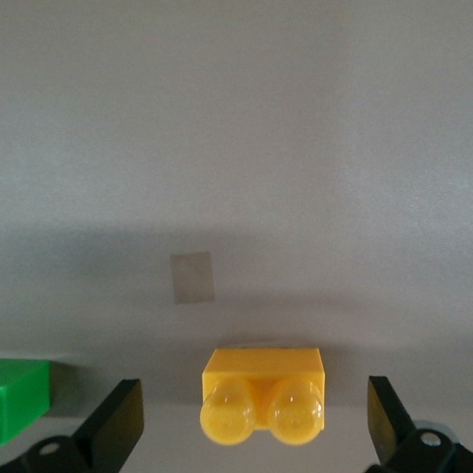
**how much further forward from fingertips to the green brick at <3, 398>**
~2.7 centimeters

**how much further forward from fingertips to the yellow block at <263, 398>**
~2.7 centimeters

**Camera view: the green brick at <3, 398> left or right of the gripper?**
left

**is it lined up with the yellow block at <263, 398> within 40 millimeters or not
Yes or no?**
yes

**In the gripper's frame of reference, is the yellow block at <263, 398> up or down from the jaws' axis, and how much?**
down 2.0 centimeters

